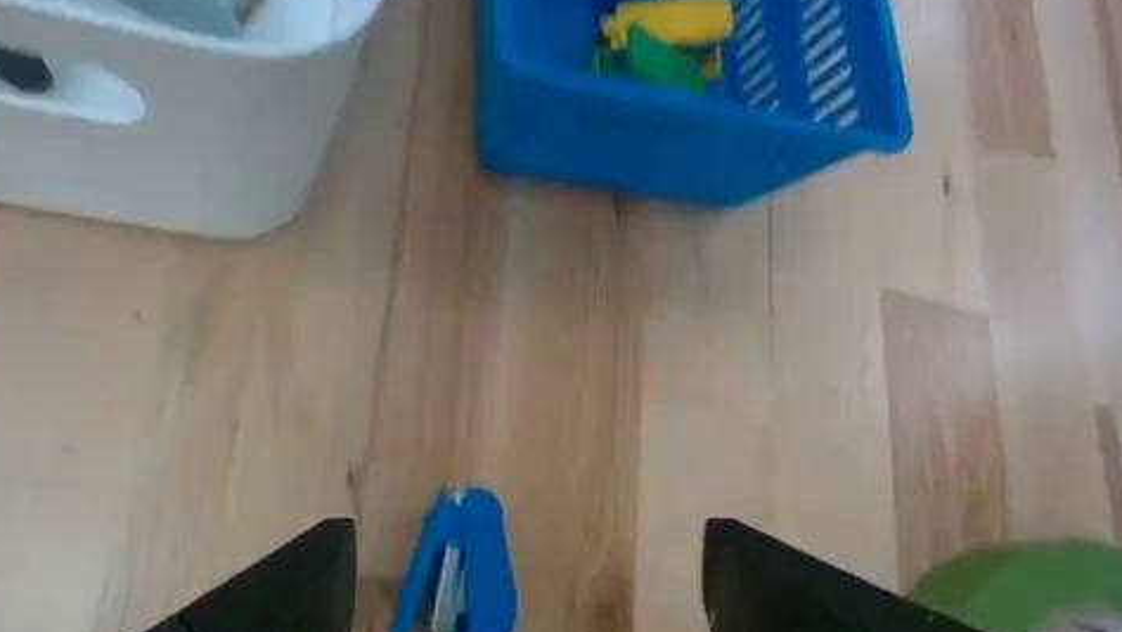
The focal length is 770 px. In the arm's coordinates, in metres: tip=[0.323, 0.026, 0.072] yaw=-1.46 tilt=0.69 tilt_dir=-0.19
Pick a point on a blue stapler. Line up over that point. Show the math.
Blue stapler: at (458, 574)
Where the gripper would land: (431, 594)
Gap right in the picture ≈ 0.007 m
Gap up in the picture ≈ 0.005 m
Picture right, in the arm's axes = (cos(yaw), sin(yaw)) = (cos(-1.46), sin(-1.46)) = (0.111, -0.994)
Picture up, in the arm's axes = (-sin(yaw), cos(yaw)) = (0.994, 0.111)
Move = gap right * picture right + gap up * picture up = 0.007 * (0.111, -0.994) + 0.005 * (0.994, 0.111) = (0.006, -0.006) m
New position = tip + move = (0.323, 0.026) + (0.006, -0.006) = (0.329, 0.020) m
Distance to move = sqrt(0.006^2 + (-0.006)^2) = 0.008 m
Already lined up (within 0.02 m)? 0.008 < 0.02, so yes
